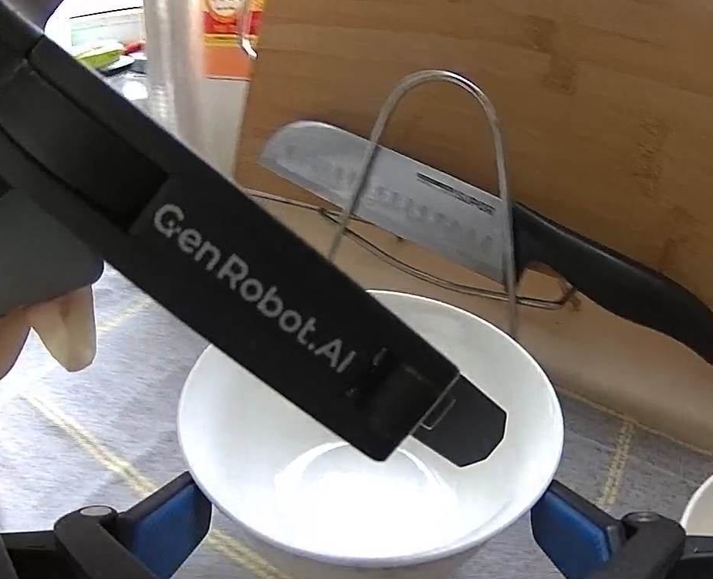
How far back from pixel x=285, y=452 is pixel x=610, y=254 along the optical axis? (in centimeters)
Pixel x=610, y=254 sits 9.6 cm further back.
How far back from pixel x=507, y=344 is pixel x=95, y=389 along the optical axis? (in centimeters)
Pixel x=95, y=389 sits 12.4 cm further back.
How far back from pixel x=274, y=345 is pixel x=528, y=454 along the optical axis? (in centimeters)
Pixel x=528, y=454 sits 6.0 cm further back.
Camera distance of pixel x=416, y=89? (in centimeters)
It's roughly 31.2 cm from the lens.
Calculate the distance from pixel x=610, y=254 to pixel x=416, y=89. (in centimeters)
About 14.1 cm.
distance pixel x=285, y=452 and pixel x=95, y=389
(in centimeters)
Roughly 17.8 cm.
